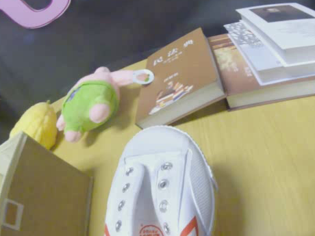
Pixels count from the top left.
| depth of the storage box near (30, 225) (mm) | 236 |
| depth order the surface at (74, 95) vs the white canvas shoe near (157, 201) - farther | surface at (74, 95) |
| the surface at (76, 143) compared to the surface at (287, 226), nearer | surface at (287, 226) |
| depth to the surface at (36, 184) (mm) | 284 |
| the surface at (273, 191) distance to camera (mm) | 236 |
| the surface at (17, 145) z-depth (mm) | 287 |
| range to the surface at (311, 66) (mm) | 279 |
